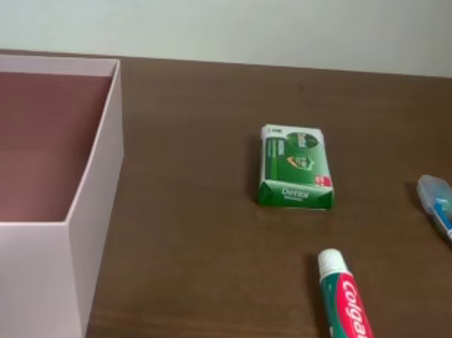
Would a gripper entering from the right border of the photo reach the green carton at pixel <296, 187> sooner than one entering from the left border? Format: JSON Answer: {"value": "yes"}
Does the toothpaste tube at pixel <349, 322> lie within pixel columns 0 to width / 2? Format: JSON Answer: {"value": "no"}
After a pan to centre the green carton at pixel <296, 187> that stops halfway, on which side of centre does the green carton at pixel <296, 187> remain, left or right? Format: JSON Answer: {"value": "right"}
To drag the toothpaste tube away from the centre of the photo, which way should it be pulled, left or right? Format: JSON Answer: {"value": "right"}
